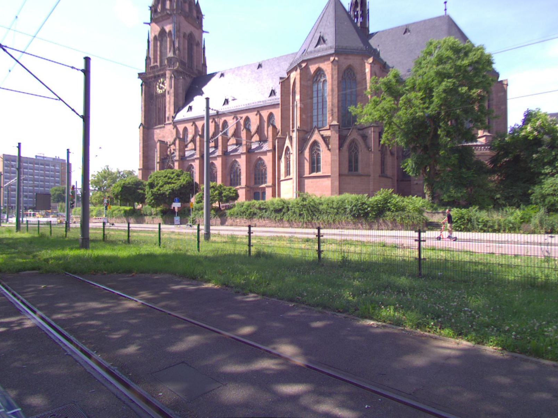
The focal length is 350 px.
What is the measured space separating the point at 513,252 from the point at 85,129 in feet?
58.9

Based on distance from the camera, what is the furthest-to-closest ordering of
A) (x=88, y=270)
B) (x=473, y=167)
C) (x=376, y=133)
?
(x=376, y=133) → (x=473, y=167) → (x=88, y=270)

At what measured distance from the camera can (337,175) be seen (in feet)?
134

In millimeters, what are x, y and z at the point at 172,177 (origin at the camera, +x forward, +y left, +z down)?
(49809, 15437, -4437)

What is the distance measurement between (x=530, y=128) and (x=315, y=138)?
68.3 feet

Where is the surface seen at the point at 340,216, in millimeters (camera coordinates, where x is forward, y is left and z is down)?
(33283, -5828, 657)

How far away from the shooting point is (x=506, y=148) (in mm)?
33788

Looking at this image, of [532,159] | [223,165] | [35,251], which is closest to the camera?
[35,251]

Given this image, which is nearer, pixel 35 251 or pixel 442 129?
pixel 35 251

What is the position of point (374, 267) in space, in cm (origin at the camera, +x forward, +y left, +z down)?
(867, -233, 140)

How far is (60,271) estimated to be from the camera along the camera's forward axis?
337 inches

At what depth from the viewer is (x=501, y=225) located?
2713 centimetres

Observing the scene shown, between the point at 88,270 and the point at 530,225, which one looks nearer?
the point at 88,270

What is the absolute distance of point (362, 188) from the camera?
41.7m

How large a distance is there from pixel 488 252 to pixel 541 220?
47.9 feet

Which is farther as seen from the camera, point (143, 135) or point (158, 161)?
point (143, 135)

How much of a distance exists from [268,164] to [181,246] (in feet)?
135

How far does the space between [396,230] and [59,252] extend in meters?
25.3

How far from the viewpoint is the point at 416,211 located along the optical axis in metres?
30.0

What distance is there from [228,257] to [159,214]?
44767mm

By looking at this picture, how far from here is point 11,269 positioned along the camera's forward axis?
8.78 meters

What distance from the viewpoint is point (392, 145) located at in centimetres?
4503

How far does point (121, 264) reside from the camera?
8870 millimetres
